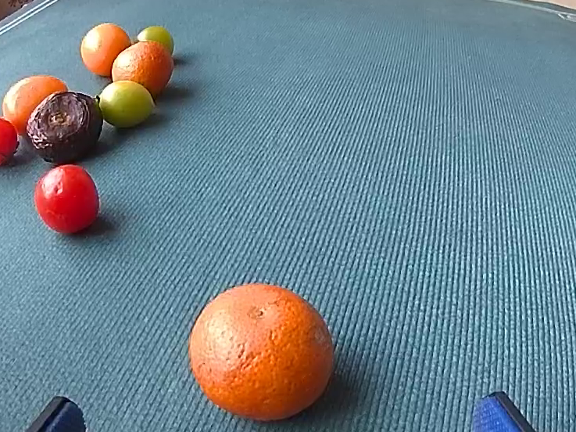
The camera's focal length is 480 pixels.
Suppose the orange located at (262, 351) is to be moved into the dark wrinkled fruit located at (62, 127)'s column of the photo. Is the needed shift toward the right?
Answer:
no
From which side should air be blown at the red tomato located at (67, 202) to move it toward the photo's middle, right or left?
Answer:
left
Should the camera swing right or left to bring the dark wrinkled fruit located at (62, 127) toward the centre of the view?
Answer:
left
After rotating the frame by 180°, which direction from the red tomato located at (67, 202), left or right, would you look to find the orange located at (262, 351)?
Answer:
left
After exchanging the positions of the orange located at (262, 351) and the dark wrinkled fruit located at (62, 127), would the camera see the dark wrinkled fruit located at (62, 127) as the more distant of the two?
Answer:
no
